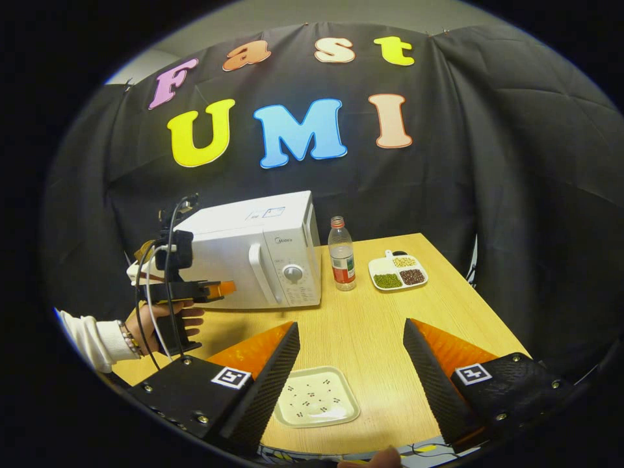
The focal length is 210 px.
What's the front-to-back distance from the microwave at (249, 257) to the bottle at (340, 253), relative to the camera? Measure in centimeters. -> 7.9
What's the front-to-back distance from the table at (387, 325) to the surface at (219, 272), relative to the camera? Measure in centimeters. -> 6.4
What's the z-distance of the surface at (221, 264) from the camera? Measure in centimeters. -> 44.4
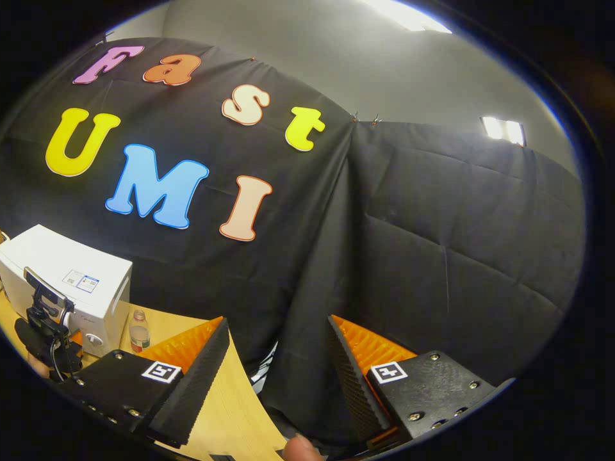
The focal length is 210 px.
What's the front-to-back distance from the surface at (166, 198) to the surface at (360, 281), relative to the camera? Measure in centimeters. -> 13.0
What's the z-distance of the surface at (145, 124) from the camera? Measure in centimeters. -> 44.1
